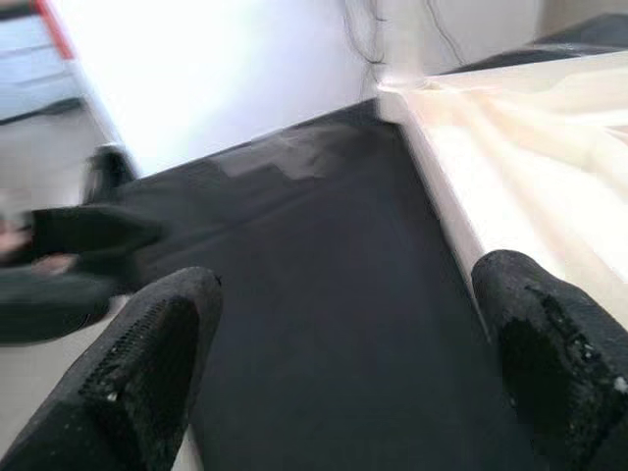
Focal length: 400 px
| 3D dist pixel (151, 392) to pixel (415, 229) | 257mm |
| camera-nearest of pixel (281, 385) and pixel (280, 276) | Pixel (281, 385) |
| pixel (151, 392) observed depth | 66mm |
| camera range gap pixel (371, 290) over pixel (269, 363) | 35mm |
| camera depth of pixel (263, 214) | 335mm |
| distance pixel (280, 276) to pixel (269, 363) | 69mm |
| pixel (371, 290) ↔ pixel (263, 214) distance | 123mm |
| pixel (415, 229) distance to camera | 299mm |
